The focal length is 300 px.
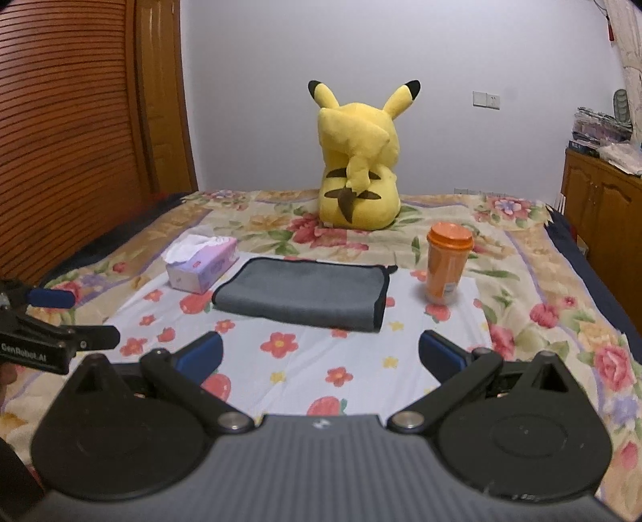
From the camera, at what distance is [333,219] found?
822mm

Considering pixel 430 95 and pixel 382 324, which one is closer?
pixel 382 324

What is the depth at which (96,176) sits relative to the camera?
73.5 centimetres

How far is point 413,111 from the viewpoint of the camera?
4.914 feet

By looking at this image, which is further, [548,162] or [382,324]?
[548,162]

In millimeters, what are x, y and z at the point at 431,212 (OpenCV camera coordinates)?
(352, -170, 921)

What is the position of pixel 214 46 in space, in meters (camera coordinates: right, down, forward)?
(-0.731, -1.454, 1.496)

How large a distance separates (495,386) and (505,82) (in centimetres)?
187.4

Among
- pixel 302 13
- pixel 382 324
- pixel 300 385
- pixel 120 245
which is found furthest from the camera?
pixel 302 13

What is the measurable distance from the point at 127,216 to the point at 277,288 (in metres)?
0.721

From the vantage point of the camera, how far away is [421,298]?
52.1 centimetres

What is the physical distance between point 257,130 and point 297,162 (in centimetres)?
34.7

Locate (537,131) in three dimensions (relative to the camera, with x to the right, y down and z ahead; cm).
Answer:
(128.5, -79.5, 131.3)

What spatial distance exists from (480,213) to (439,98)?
3.112 ft

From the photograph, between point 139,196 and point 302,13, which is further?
point 302,13

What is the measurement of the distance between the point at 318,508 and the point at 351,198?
29.96 inches

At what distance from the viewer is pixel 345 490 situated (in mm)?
38

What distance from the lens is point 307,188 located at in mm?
1892

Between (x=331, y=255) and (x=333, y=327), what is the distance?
278 mm

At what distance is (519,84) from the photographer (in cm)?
121.1

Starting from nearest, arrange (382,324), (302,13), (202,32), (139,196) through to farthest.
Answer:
(382,324)
(139,196)
(302,13)
(202,32)

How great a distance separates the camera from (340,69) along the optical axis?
1462 millimetres

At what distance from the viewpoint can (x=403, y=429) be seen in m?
0.054
